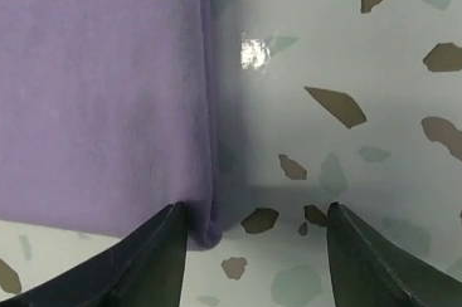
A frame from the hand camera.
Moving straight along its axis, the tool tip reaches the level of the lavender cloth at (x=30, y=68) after 4.1 centimeters.
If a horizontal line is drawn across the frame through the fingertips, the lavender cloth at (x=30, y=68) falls above it.
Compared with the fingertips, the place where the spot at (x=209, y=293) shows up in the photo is lower.
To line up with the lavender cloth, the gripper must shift left.
